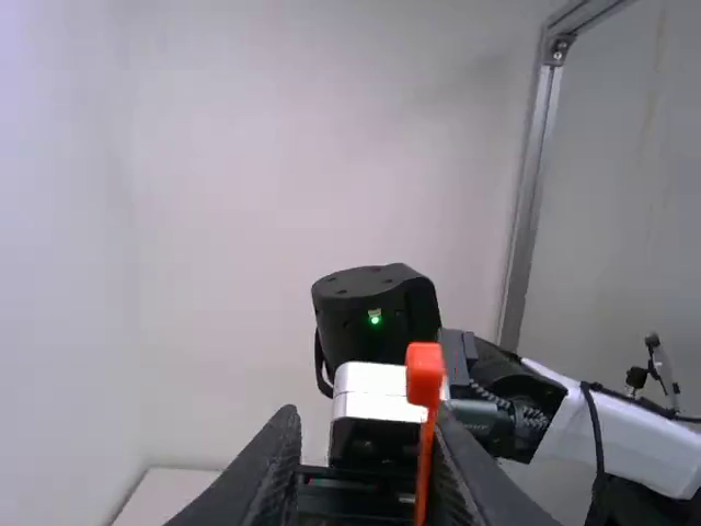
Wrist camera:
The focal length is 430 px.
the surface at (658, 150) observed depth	84.3 centimetres
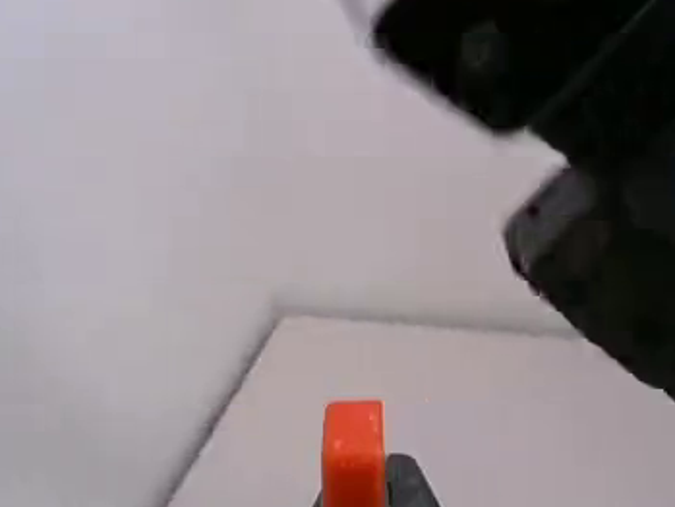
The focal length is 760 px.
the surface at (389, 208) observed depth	98.0 centimetres
